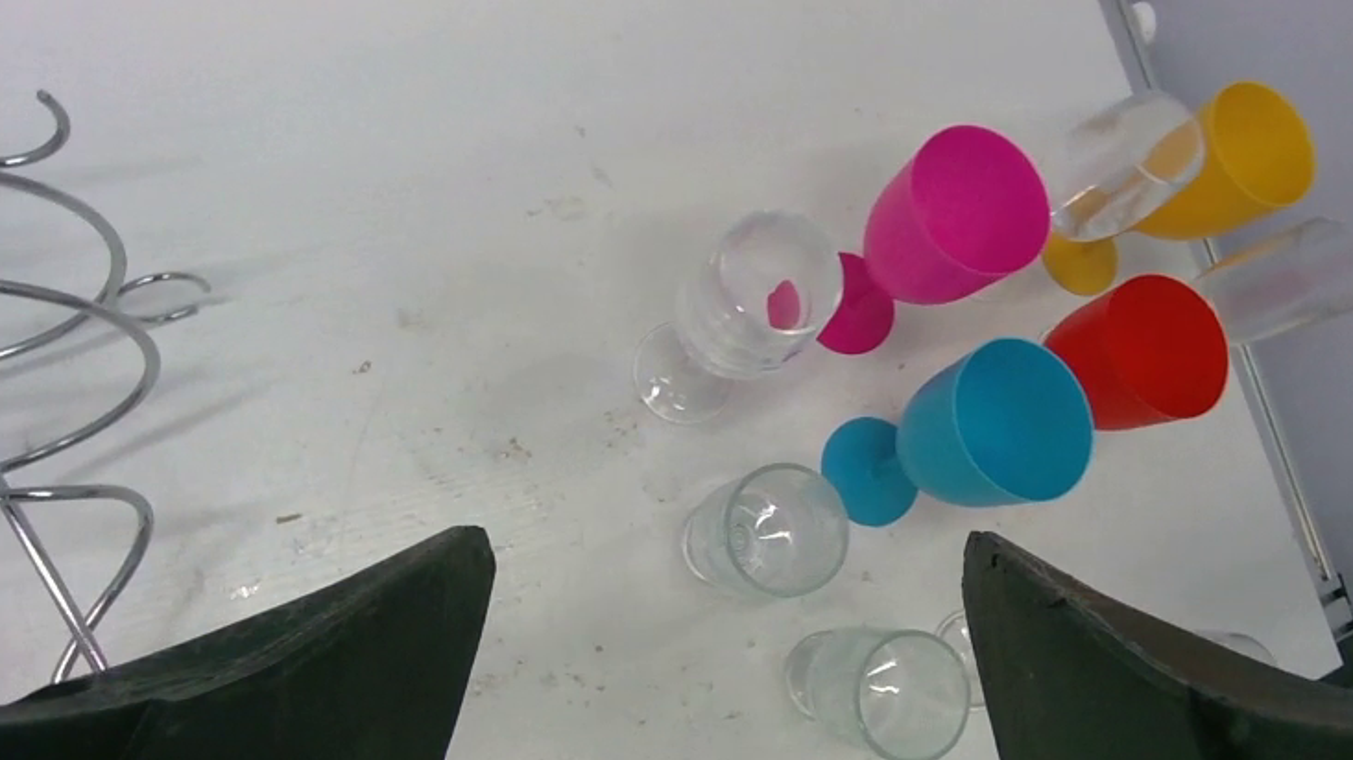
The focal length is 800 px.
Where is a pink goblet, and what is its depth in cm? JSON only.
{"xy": [957, 216], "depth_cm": 43.6}
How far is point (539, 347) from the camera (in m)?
0.492
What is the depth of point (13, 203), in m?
0.415
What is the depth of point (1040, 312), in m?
0.619
